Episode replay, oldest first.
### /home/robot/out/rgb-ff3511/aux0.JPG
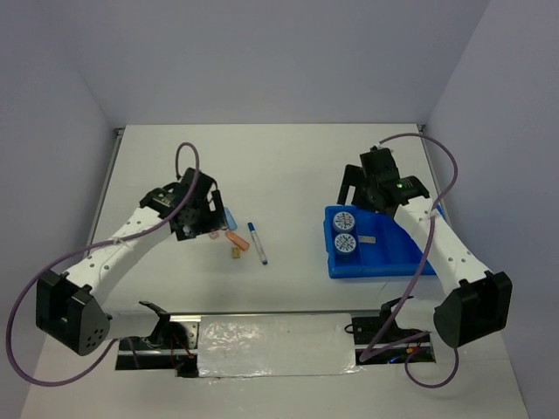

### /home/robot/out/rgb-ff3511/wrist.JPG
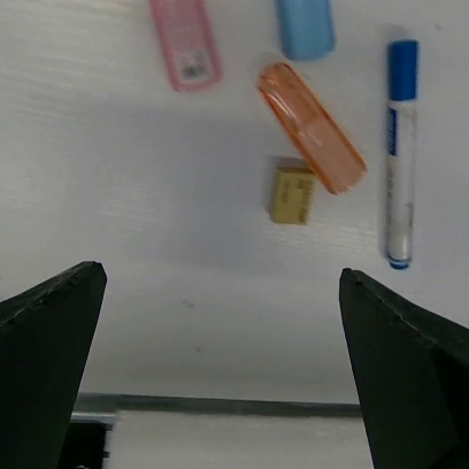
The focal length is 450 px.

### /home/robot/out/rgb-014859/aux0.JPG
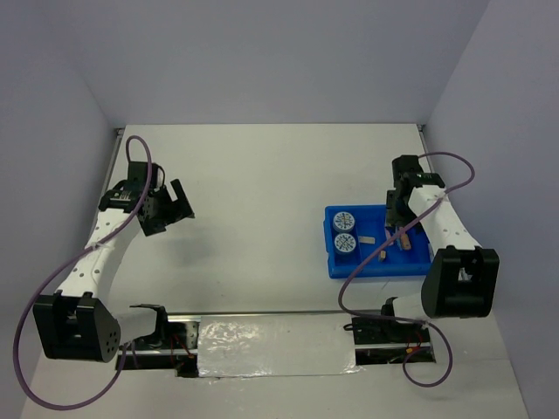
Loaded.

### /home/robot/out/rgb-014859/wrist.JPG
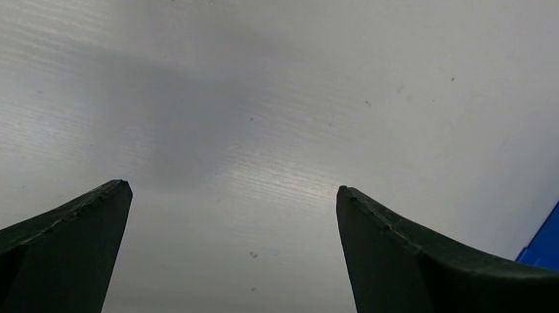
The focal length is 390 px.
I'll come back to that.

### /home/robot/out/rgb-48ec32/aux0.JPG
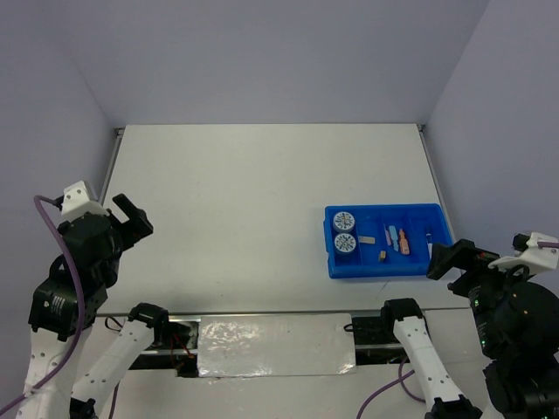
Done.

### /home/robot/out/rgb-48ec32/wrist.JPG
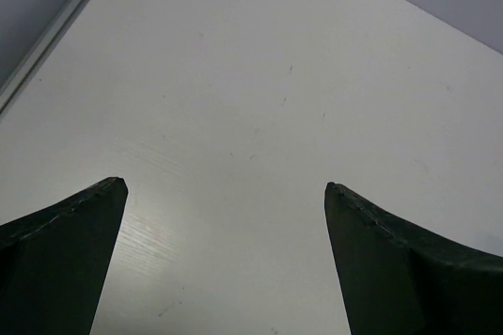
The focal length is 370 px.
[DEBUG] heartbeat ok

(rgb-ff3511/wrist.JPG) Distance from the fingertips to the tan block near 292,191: 13cm.
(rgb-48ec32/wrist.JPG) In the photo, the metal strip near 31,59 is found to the left of the gripper.
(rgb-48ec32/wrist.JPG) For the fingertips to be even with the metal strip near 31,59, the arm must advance 29cm.
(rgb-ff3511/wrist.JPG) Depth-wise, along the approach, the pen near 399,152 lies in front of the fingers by 12cm.
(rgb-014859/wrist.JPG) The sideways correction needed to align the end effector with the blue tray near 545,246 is 33cm right.
